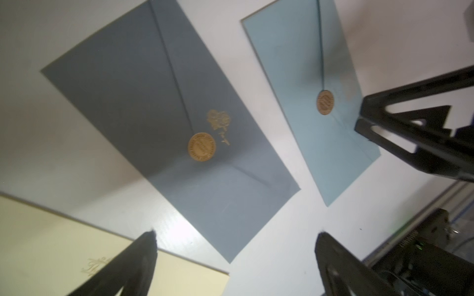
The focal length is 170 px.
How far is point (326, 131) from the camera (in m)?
0.20
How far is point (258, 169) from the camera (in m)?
0.18
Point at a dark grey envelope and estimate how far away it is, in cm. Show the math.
Location: (142, 78)
Endpoints: (135, 166), (226, 78)
Apparent size = sqrt((226 - 135)^2 + (166 - 78)^2) = 127 px
True size ≈ 10.9 cm
Depth = focal length * true size / apparent size = 170 * 10.9 / 127 = 14.6 cm
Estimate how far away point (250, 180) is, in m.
0.17
